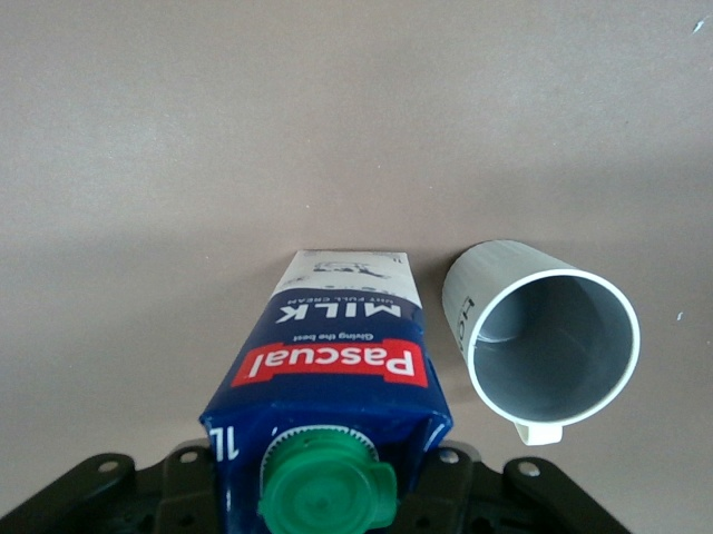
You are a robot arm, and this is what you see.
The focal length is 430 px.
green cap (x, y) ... (325, 494)
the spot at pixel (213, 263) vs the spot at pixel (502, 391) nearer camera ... spot at pixel (502, 391)
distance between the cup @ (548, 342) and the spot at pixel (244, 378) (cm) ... 22.1
